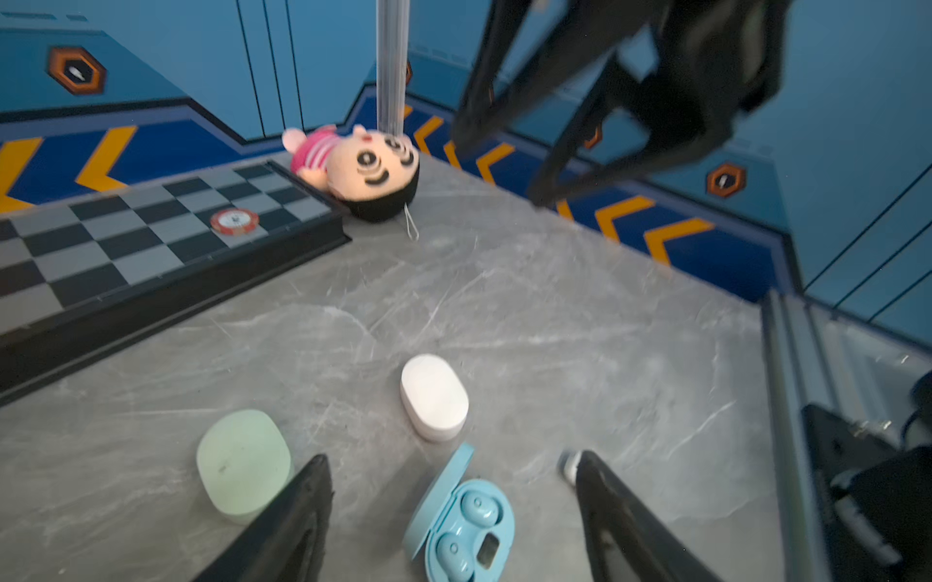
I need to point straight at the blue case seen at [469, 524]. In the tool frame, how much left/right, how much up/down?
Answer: Right by 0.009 meters; down by 0.102 meters.
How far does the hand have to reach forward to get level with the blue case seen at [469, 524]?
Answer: Approx. 0.043 meters.
